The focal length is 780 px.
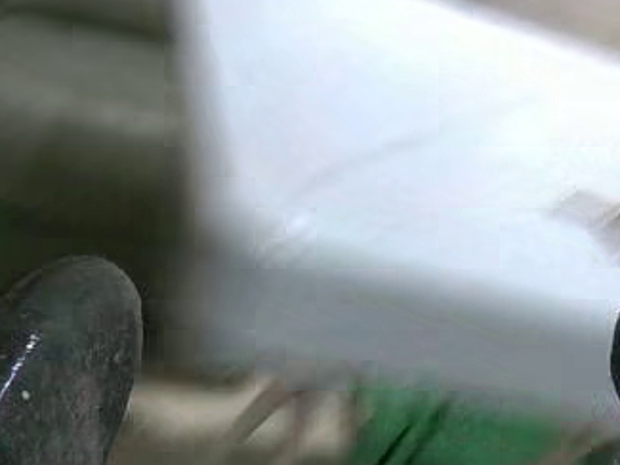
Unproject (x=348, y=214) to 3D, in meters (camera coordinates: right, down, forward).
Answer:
(0.014, -0.006, 0.274)

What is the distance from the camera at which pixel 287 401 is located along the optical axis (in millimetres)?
757

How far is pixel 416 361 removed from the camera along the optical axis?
268 mm

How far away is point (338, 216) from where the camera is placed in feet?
0.881

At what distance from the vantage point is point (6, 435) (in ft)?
0.210

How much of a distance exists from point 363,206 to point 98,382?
0.203 metres

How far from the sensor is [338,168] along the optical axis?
30.9 centimetres

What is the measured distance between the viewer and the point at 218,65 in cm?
38.6

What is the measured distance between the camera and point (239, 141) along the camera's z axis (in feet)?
0.989

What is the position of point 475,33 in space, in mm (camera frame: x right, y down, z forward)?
(156, -186, 720)

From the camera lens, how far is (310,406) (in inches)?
29.20

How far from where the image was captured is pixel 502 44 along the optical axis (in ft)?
2.352

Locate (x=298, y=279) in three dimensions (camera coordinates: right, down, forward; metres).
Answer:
(-0.003, 0.015, 0.255)

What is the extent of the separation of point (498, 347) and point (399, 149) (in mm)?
120
